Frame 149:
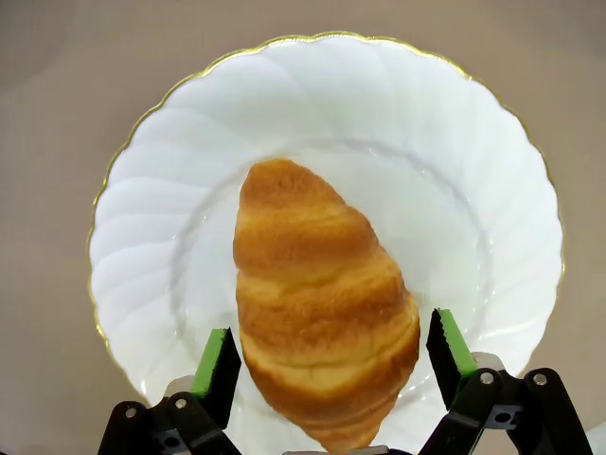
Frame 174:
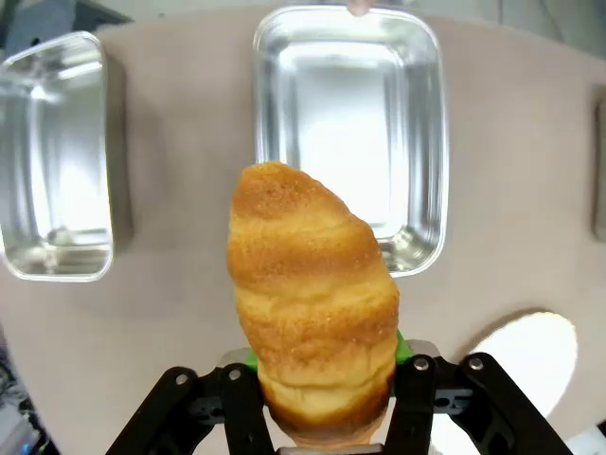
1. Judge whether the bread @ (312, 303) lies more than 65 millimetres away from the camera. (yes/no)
Yes.
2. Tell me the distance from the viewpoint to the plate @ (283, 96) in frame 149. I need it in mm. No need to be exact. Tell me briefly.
114 millimetres or so.
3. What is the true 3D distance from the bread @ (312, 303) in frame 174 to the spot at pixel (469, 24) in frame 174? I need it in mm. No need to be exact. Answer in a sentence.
I'd say 300 millimetres.
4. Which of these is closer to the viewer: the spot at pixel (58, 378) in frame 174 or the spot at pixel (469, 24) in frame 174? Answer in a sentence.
It's the spot at pixel (469, 24) in frame 174.
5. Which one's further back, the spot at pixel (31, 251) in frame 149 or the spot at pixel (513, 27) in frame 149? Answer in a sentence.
It's the spot at pixel (31, 251) in frame 149.
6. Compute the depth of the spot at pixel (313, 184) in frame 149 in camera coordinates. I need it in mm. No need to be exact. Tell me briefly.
111 millimetres.
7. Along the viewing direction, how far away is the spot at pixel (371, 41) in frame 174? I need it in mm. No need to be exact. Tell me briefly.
About 236 millimetres from the camera.
